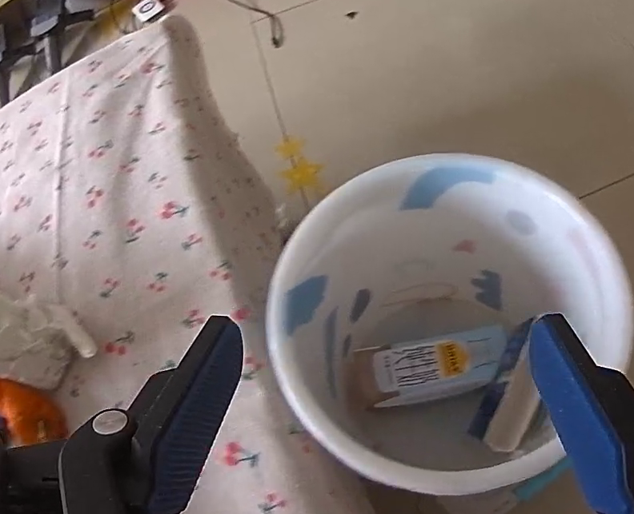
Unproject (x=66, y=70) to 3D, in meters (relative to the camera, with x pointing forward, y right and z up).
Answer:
(0.393, -0.238, 0.162)

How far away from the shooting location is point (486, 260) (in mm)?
351

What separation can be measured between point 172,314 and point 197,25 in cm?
84.5

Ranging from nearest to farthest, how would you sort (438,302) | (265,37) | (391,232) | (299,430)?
(299,430), (391,232), (438,302), (265,37)

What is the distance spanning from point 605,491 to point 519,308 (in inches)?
12.66

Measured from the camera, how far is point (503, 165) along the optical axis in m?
0.269

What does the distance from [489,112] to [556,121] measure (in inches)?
3.93

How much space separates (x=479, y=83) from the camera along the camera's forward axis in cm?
68.2

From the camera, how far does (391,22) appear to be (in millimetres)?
786

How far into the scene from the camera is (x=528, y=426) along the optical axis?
288 mm

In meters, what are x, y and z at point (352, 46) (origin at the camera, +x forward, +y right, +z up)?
(0.778, 0.054, 0.354)

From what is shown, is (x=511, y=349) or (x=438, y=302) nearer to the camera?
(x=511, y=349)

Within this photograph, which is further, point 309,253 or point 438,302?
point 438,302

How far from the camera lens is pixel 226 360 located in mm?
104

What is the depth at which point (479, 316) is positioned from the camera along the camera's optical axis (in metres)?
0.417

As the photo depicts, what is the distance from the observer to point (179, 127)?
0.332 meters

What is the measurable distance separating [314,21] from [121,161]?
2.100 ft

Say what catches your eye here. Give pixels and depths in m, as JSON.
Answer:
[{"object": "white bin", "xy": [448, 185], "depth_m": 0.291}]
